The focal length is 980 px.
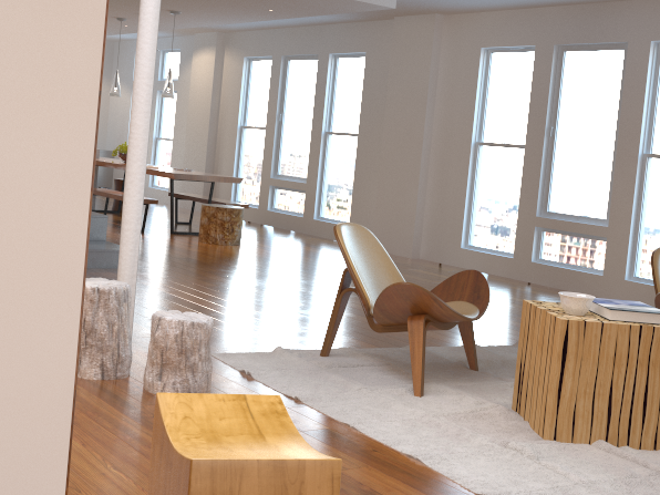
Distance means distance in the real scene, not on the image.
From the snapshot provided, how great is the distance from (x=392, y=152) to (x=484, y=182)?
1.31 metres

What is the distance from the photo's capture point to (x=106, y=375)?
14.4 feet

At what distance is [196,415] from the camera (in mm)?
2545

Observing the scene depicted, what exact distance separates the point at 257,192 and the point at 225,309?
742cm

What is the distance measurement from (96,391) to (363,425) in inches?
44.9

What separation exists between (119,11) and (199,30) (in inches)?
118

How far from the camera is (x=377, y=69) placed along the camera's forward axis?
1165 centimetres

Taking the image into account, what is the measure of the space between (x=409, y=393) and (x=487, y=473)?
1089 millimetres

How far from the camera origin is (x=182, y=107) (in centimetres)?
1548

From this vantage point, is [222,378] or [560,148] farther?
[560,148]

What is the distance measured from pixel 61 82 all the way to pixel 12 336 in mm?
356

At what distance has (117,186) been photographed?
13226 mm

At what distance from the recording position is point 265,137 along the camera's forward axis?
44.5 feet

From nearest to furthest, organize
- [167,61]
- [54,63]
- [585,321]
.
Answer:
[54,63] < [585,321] < [167,61]

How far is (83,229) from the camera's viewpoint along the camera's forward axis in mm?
1386

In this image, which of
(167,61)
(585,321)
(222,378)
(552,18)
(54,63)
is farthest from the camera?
(167,61)

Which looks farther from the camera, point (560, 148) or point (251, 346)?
point (560, 148)

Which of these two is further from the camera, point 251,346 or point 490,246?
point 490,246

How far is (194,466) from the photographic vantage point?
212 centimetres

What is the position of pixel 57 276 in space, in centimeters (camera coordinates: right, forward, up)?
(-38, 137, -4)

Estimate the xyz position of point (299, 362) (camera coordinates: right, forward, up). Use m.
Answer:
(-0.16, 5.10, -0.59)

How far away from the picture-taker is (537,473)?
12.1 feet

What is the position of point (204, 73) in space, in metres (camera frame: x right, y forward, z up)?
(-1.90, 14.68, 2.63)
